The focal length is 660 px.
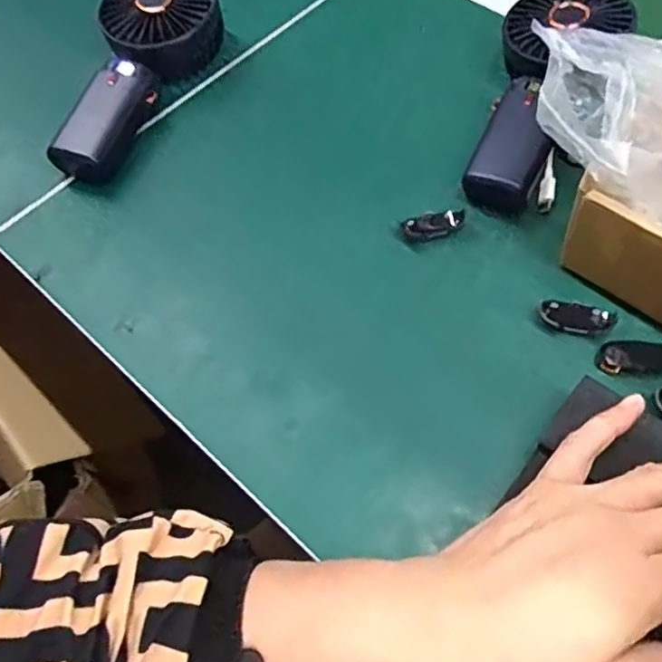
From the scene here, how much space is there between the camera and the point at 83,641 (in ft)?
0.871

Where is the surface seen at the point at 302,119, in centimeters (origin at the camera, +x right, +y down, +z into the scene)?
(-2.1, -16.0, 49.5)

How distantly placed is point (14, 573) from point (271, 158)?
1.011 ft

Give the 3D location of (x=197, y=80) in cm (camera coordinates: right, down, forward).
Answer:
(-10.7, -20.3, 53.3)

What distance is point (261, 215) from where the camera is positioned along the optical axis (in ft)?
1.474

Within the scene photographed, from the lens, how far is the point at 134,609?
0.870ft

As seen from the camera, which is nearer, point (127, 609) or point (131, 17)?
point (127, 609)

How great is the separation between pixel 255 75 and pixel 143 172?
0.118 metres

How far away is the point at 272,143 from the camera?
0.481m

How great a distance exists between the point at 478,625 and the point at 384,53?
1.543 feet

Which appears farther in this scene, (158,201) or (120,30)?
(120,30)

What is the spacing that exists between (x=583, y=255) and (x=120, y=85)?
1.149 ft

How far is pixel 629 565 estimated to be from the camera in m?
0.248

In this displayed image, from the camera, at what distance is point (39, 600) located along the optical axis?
0.915ft

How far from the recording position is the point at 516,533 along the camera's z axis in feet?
0.882

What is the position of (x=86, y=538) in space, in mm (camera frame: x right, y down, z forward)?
(-108, 92, 300)

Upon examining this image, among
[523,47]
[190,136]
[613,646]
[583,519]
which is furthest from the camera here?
[190,136]

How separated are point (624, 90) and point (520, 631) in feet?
0.863

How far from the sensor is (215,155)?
0.477 meters

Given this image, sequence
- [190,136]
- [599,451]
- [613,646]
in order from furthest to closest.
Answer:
1. [190,136]
2. [599,451]
3. [613,646]

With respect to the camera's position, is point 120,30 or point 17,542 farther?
point 120,30

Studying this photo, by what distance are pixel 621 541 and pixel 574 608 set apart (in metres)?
0.034

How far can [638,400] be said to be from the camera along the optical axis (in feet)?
0.992
